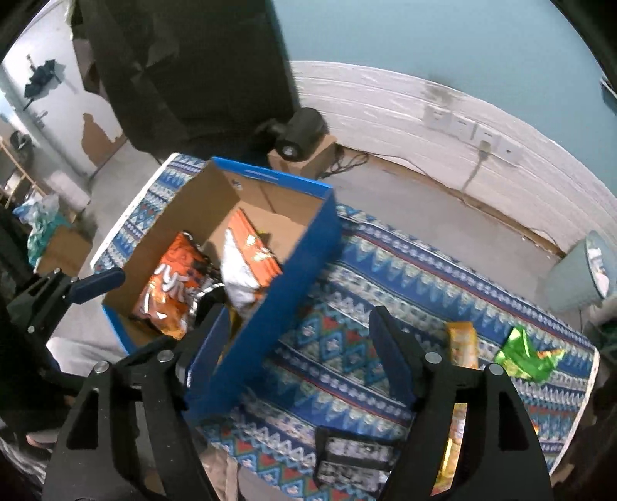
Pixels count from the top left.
Question: Which is farther from the spot the photo was taken from, the yellow-orange packet @ (461, 342) or the spot at (132, 163)? Answer in a sentence. Write 'not visible' for anything that's not in the picture.
Answer: The spot at (132, 163) is further.

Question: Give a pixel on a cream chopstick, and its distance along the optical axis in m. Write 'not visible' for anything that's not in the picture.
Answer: not visible

Question: Find a patterned cloth and give the pixel. Write 'not visible' for anything that's not in the picture.
Answer: (347, 270)

